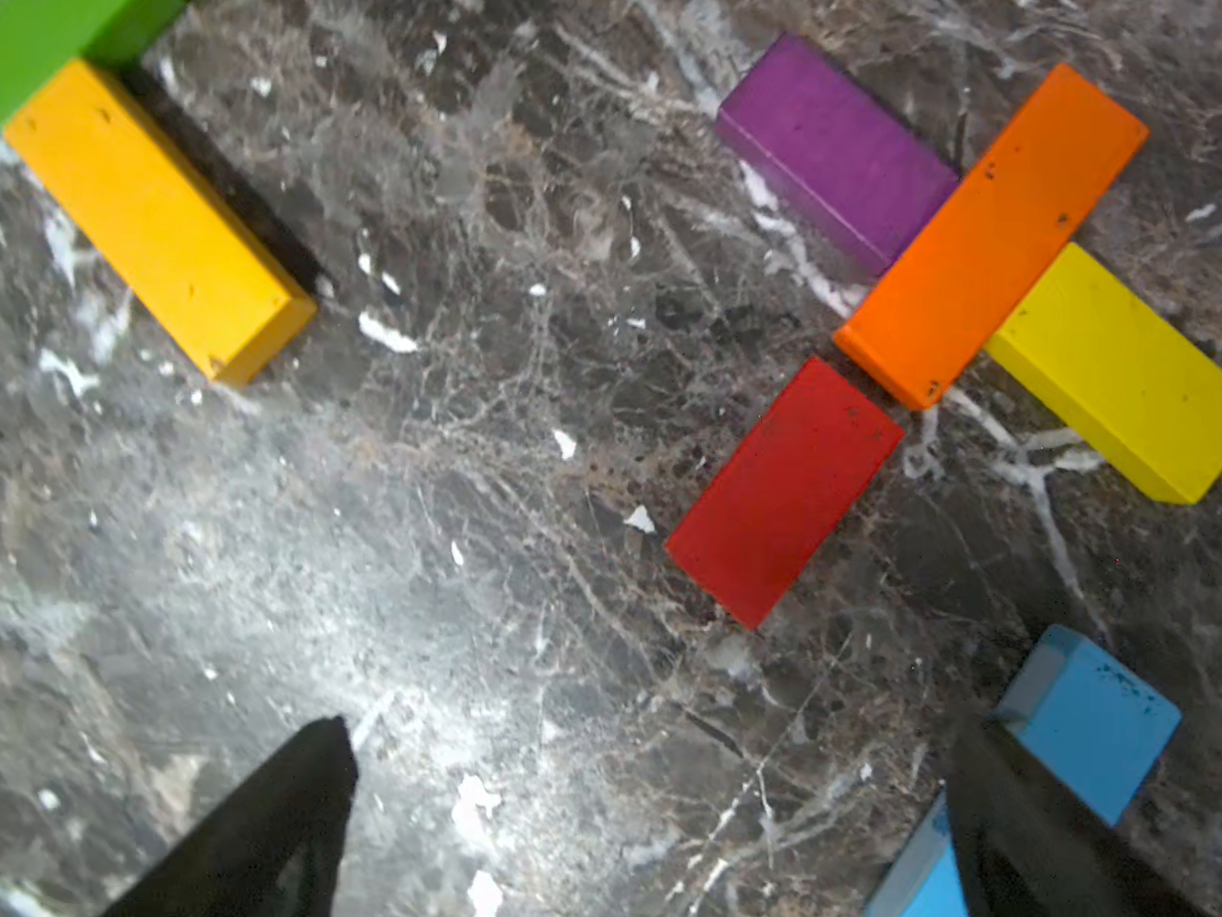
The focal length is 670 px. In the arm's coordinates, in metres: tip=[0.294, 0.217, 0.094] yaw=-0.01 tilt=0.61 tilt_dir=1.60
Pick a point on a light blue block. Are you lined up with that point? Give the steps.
Light blue block: pixel (1085, 718)
Where the gripper would land if lowered vertically: (647, 625)
Error right in the picture ≈ 0.105 m
Error up in the picture ≈ -0.016 m
Picture right, in the arm's axes = (cos(yaw), sin(yaw)) = (cos(-0.01), sin(-0.01)) = (1.000, -0.010)
Picture up, in the arm's axes = (-sin(yaw), cos(yaw)) = (0.010, 1.000)
Move = error right × picture right + error up × picture up = 0.105 × (1.000, -0.010) + (-0.016) × (0.010, 1.000) = (0.105, -0.017) m
New position = tip + move = (0.294, 0.217) + (0.105, -0.017) = (0.399, 0.200) m
Distance to move = √(0.105² + (-0.017)²) = 0.106 m
Lined up (within 0.02 m)? 0.106 ≥ 0.02, so no
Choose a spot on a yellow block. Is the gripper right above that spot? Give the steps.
Yellow block: pixel (1125, 368)
Where the gripper would land if lowered vertically: (647, 625)
Error right in the picture ≈ 0.118 m
Error up in the picture ≈ 0.062 m
Picture right, in the arm's axes = (cos(yaw), sin(yaw)) = (cos(-0.01), sin(-0.01)) = (1.000, -0.010)
Picture up, in the arm's axes = (-sin(yaw), cos(yaw)) = (0.010, 1.000)
Move = error right × picture right + error up × picture up = 0.118 × (1.000, -0.010) + 0.062 × (0.010, 1.000) = (0.119, 0.061) m
New position = tip + move = (0.294, 0.217) + (0.119, 0.061) = (0.413, 0.278) m
Distance to move = √(0.119² + 0.061²) = 0.134 m
Lined up (within 0.02 m)? 0.134 ≥ 0.02, so no
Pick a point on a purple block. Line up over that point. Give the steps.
Purple block: pixel (832, 152)
Where the gripper would land if lowered vertically: (647, 625)
Error right in the picture ≈ 0.048 m
Error up in the picture ≈ 0.114 m
Picture right, in the arm's axes = (cos(yaw), sin(yaw)) = (cos(-0.01), sin(-0.01)) = (1.000, -0.010)
Picture up, in the arm's axes = (-sin(yaw), cos(yaw)) = (0.010, 1.000)
Move = error right × picture right + error up × picture up = 0.048 × (1.000, -0.010) + 0.114 × (0.010, 1.000) = (0.049, 0.114) m
New position = tip + move = (0.294, 0.217) + (0.049, 0.114) = (0.343, 0.331) m
Distance to move = √(0.049² + 0.114²) = 0.124 m
Lined up before moving (within 0.02 m)? 0.124 ≥ 0.02, so no
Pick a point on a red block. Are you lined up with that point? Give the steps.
Red block: pixel (780, 492)
Where the gripper would land if lowered vertically: (647, 625)
Error right in the picture ≈ 0.034 m
Error up in the picture ≈ 0.033 m
Picture right, in the arm's axes = (cos(yaw), sin(yaw)) = (cos(-0.01), sin(-0.01)) = (1.000, -0.010)
Picture up, in the arm's axes = (-sin(yaw), cos(yaw)) = (0.010, 1.000)
Move = error right × picture right + error up × picture up = 0.034 × (1.000, -0.010) + 0.033 × (0.010, 1.000) = (0.034, 0.033) m
New position = tip + move = (0.294, 0.217) + (0.034, 0.033) = (0.328, 0.250) m
Distance to move = √(0.034² + 0.033²) = 0.047 m
Lined up (within 0.02 m)? 0.047 ≥ 0.02, so no
